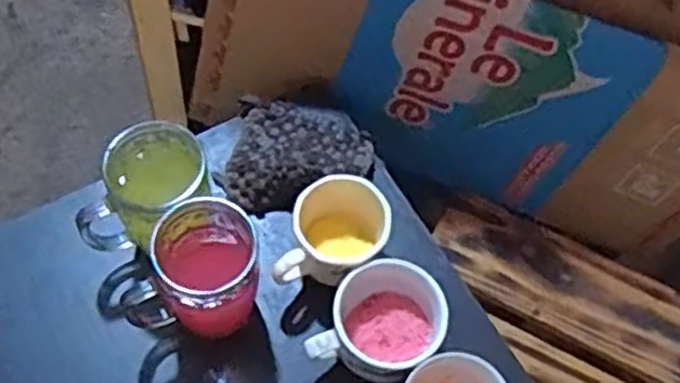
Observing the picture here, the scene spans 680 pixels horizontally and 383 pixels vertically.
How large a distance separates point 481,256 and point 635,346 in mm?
171

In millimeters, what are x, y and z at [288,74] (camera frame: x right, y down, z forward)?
(-50, -113, 763)

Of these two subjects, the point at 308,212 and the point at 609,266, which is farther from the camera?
the point at 609,266

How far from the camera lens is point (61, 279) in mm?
660

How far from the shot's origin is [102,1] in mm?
1584

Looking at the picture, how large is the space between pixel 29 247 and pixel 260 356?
8.53 inches

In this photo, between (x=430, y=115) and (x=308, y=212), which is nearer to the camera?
(x=308, y=212)

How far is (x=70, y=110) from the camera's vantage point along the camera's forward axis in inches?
57.58

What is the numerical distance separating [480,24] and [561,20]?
67 mm

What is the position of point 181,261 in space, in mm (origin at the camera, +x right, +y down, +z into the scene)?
(-131, 58, 650)

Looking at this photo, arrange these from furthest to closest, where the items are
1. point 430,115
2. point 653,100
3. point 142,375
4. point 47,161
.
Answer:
1. point 47,161
2. point 430,115
3. point 653,100
4. point 142,375

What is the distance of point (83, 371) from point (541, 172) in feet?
1.553

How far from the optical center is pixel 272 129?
0.724m

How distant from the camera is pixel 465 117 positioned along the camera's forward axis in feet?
2.512

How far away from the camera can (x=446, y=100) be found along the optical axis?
2.460 feet

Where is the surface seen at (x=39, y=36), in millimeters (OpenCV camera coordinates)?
(-600, -310, 1567)

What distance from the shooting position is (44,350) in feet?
2.094

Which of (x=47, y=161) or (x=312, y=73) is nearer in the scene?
(x=312, y=73)

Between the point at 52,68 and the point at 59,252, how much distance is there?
0.955 meters

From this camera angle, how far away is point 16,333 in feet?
2.106

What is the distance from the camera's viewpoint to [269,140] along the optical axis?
717mm

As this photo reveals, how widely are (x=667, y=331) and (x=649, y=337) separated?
2.0 centimetres

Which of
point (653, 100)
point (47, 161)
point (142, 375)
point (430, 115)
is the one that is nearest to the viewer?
point (142, 375)
